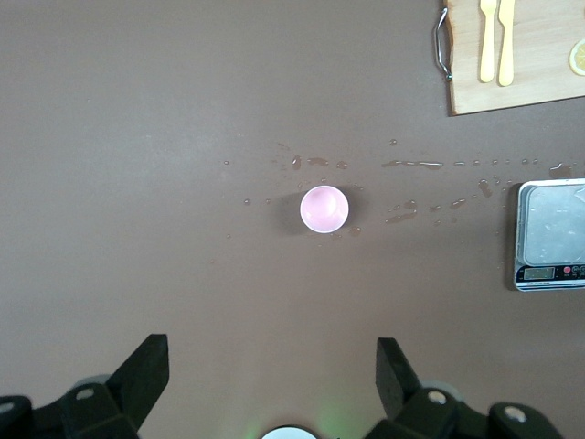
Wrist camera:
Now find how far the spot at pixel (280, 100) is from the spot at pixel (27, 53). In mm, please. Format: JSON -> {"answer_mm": 446}
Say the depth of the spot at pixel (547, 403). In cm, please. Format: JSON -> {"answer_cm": 71}
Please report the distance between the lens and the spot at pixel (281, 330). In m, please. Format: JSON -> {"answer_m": 0.70}
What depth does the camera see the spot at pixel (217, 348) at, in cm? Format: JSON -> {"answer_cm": 71}
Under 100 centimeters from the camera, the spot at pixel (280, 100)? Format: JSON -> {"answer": true}
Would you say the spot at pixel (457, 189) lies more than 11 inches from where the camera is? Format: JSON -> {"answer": true}
